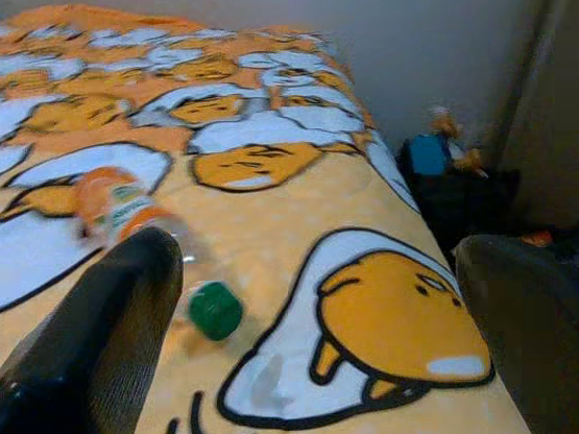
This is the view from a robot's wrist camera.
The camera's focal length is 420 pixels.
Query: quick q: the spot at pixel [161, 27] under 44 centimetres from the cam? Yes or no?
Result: no
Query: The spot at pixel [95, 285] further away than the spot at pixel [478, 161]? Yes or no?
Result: no
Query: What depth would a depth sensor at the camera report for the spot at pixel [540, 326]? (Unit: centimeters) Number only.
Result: 7.4
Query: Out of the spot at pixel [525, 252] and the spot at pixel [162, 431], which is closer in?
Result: spot at pixel [525, 252]
